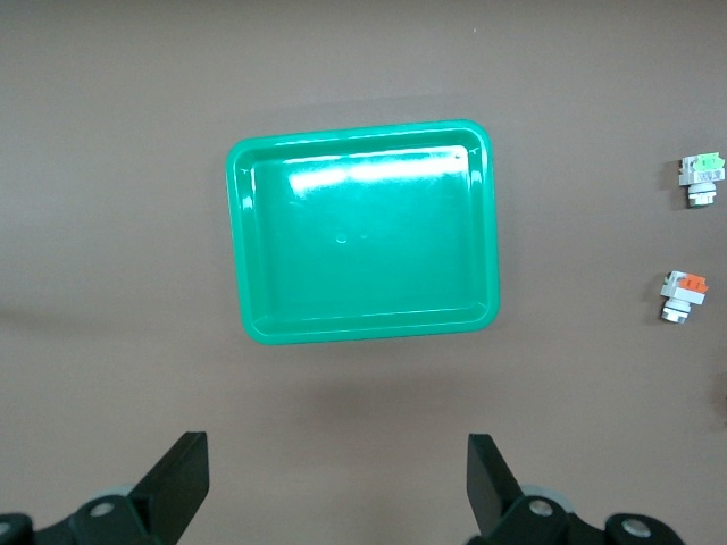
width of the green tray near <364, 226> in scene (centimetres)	33.2
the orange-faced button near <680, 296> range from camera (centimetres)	55.1
